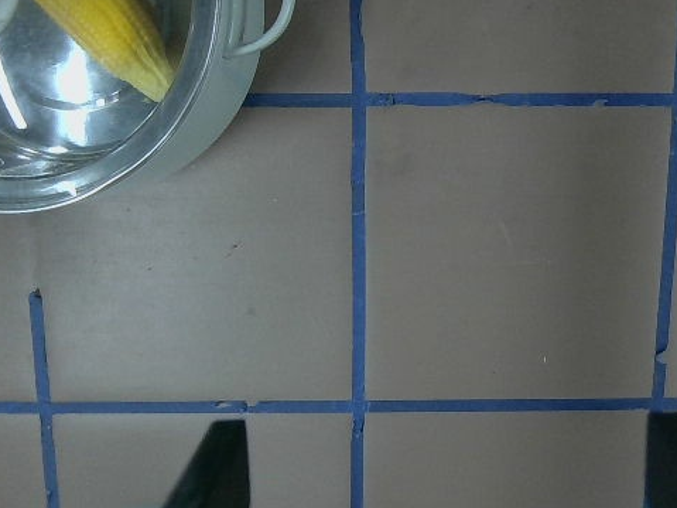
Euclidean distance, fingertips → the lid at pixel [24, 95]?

About 39.1cm

